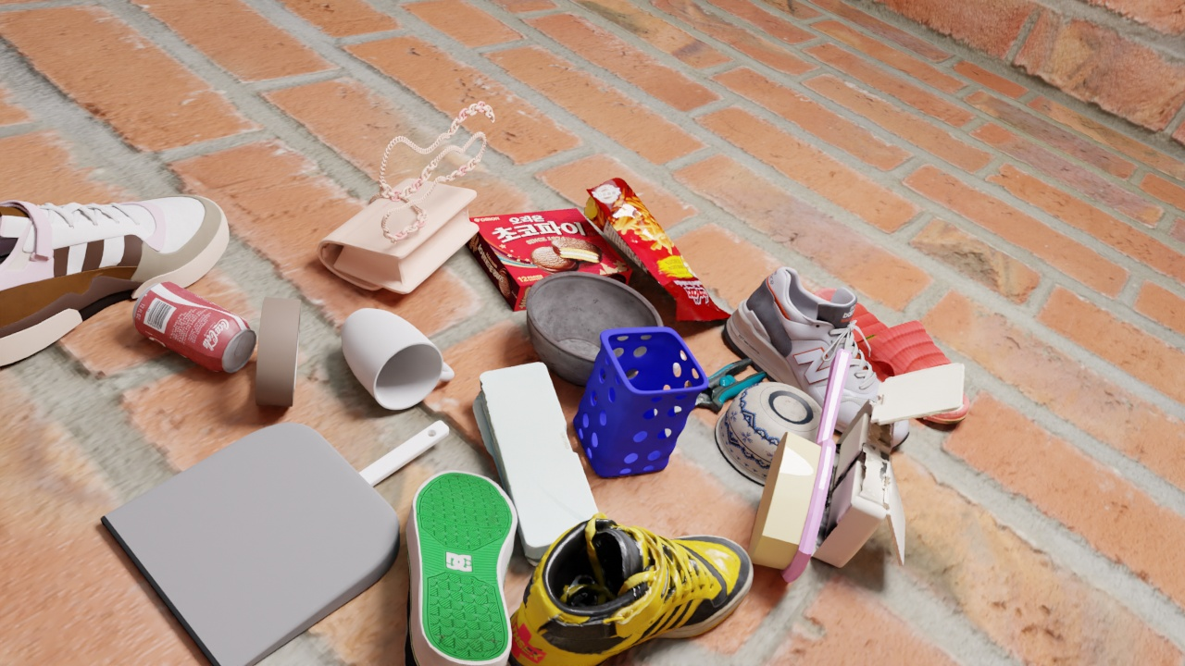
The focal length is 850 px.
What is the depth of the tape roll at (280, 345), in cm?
73.4
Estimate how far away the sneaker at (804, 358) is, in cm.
93.4
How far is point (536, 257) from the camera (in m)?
0.99
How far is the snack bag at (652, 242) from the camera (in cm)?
102.1
